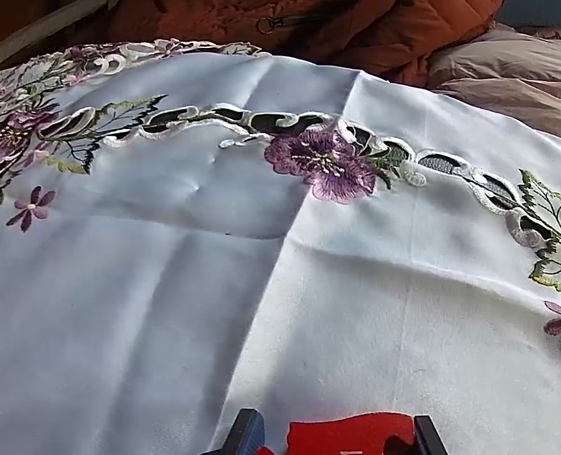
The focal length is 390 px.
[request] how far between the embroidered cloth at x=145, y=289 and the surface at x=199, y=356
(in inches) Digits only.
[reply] 1.4
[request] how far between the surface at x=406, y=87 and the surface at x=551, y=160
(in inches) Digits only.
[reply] 4.7
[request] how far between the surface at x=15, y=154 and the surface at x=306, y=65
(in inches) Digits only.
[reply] 8.7
